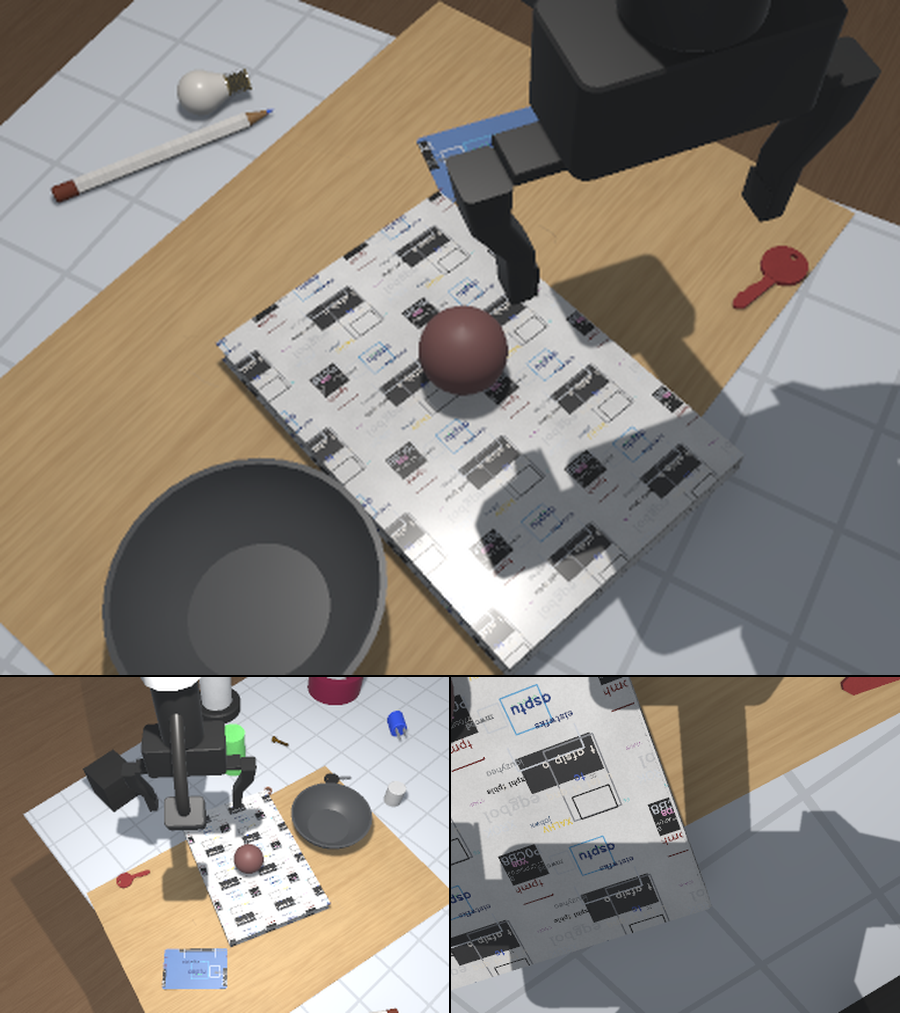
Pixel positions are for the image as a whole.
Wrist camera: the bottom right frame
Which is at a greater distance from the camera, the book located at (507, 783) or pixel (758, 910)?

pixel (758, 910)

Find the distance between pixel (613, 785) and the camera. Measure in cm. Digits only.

19.0

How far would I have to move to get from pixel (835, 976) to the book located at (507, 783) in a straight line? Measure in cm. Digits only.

17.5

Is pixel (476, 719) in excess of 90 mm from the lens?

yes

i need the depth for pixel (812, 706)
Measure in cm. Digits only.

20.2

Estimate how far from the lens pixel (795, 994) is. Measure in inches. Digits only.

10.6

